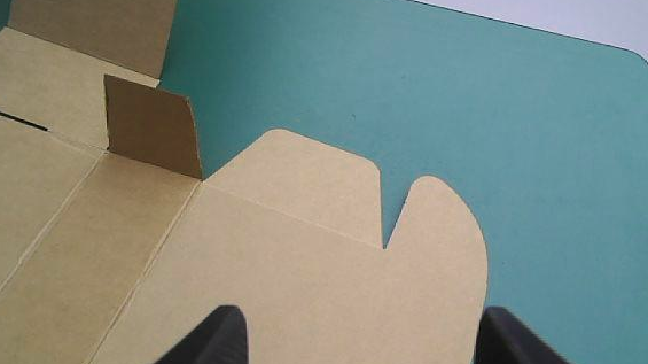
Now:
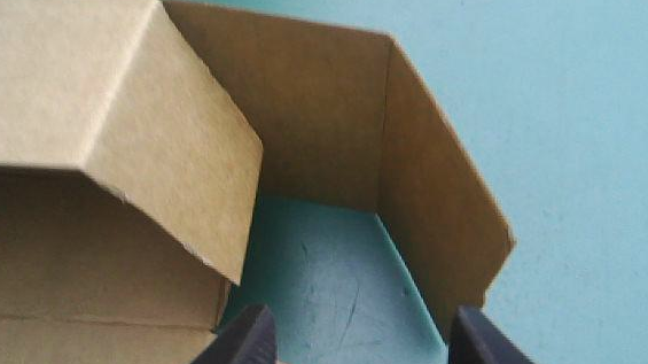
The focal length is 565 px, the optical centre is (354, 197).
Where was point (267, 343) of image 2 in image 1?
on the gripper
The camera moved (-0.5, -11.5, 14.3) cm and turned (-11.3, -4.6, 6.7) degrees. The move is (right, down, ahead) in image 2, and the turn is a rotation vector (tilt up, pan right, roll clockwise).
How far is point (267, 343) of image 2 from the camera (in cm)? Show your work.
Same point in image 1: it moves with the camera, so can't triangulate
Estimated depth ≈ 11.0 cm
